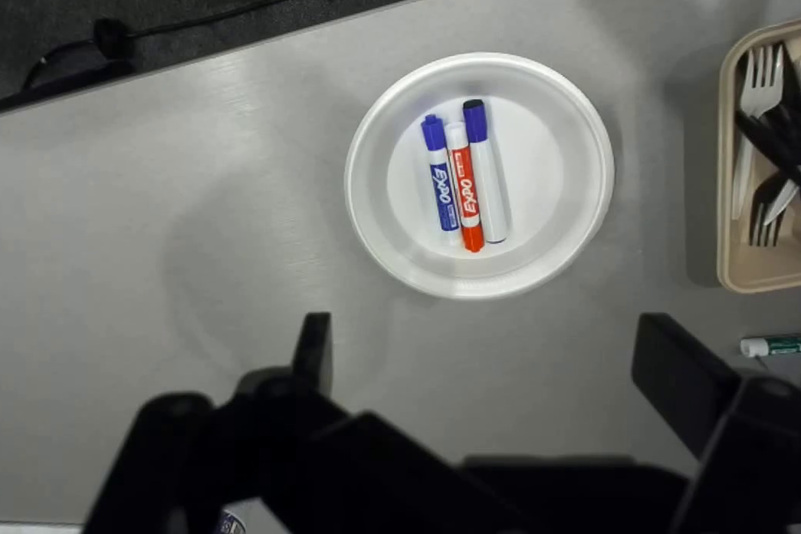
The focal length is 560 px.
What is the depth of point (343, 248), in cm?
54.9
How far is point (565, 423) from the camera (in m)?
0.640
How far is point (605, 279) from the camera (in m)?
0.542
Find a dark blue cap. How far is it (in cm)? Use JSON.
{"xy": [477, 125], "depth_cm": 45.6}
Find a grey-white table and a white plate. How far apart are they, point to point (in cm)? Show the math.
Grey-white table: pixel (71, 249), depth ≈ 57.2 cm
White plate: pixel (480, 286), depth ≈ 53.4 cm
Offset in the image plane ≈ 41.0 cm
Depth offset = 57.2 − 53.4 = 3.8 cm
Straight-line distance = √(offset in the image plane² + depth offset²) = √(41.0² + 3.8²) = 41.2 cm
